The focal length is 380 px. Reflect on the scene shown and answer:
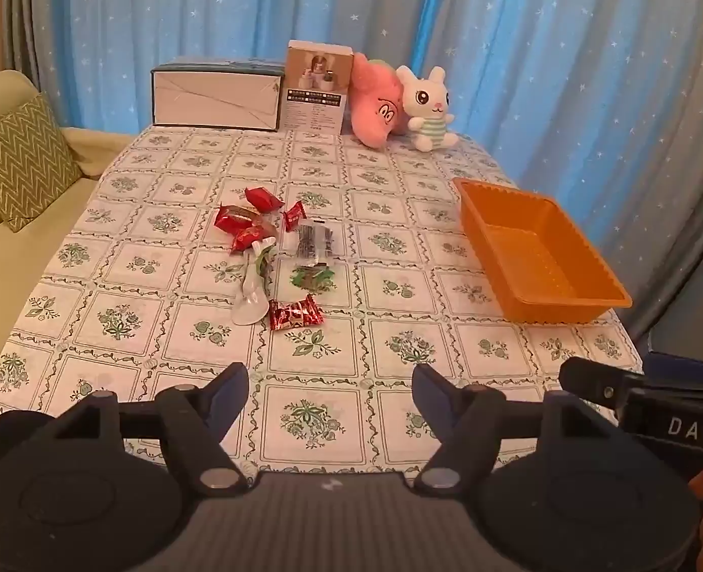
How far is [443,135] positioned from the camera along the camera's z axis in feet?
2.55

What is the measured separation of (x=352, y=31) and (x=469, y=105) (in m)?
0.38

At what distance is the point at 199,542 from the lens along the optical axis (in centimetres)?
4.4

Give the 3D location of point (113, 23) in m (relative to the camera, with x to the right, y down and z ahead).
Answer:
(-0.793, -0.889, 0.854)

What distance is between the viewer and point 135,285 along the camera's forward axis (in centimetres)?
37.5

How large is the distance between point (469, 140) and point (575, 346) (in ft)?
2.24

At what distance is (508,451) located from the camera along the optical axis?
1.006 feet

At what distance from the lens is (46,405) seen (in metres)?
0.25

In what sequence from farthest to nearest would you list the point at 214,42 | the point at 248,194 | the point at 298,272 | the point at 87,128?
the point at 87,128 > the point at 214,42 > the point at 248,194 > the point at 298,272

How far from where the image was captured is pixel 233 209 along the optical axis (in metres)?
0.46

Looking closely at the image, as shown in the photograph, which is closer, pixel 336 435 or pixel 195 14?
pixel 336 435

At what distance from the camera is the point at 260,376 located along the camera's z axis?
0.33 metres

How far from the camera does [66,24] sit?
817 millimetres

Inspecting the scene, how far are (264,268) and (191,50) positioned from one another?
36.68 inches

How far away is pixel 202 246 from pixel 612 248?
1335mm

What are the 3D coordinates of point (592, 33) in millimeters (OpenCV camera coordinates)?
(679, -684, 704)

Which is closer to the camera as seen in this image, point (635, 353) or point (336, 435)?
point (336, 435)

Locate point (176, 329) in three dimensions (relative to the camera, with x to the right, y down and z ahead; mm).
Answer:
(-174, 44, 348)

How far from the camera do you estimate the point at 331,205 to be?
1.833ft

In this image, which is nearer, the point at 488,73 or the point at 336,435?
the point at 336,435

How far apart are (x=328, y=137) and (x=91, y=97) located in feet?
3.39

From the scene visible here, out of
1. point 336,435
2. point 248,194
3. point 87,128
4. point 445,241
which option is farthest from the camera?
point 87,128

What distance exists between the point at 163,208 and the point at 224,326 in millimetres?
238
